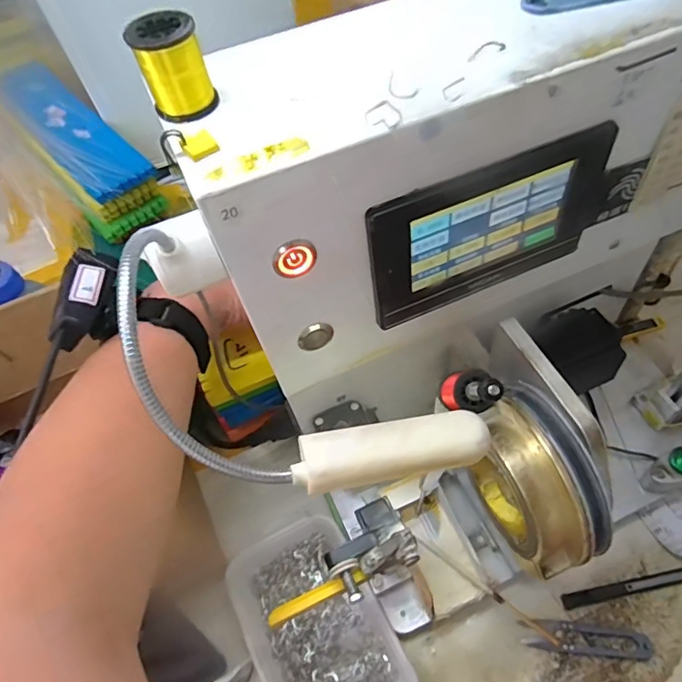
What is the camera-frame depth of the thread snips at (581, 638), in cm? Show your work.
Edges: (524, 639), (654, 654)
True size parallel to the image plane: about 10.4 cm
Size in pixels = sqrt((654 - 524)^2 + (654 - 639)^2) = 131 px
Focal length: about 510 px
Distance from the camera = focal length * true size / size in pixels = 510 * 10.4 / 131 = 40.5 cm
